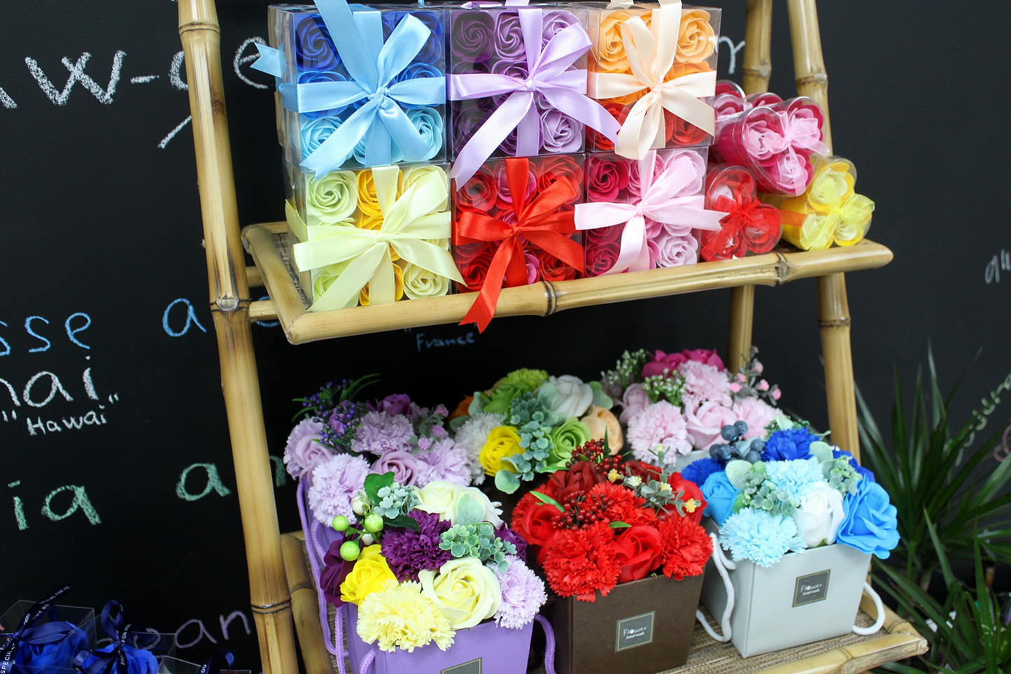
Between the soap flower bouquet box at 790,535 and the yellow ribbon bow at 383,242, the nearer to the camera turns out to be the yellow ribbon bow.
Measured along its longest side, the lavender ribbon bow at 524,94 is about 13.4 cm.
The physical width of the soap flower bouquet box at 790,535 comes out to 14.7 cm.
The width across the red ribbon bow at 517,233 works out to 9.6 cm.
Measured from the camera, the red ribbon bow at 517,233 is 76.7 cm away.
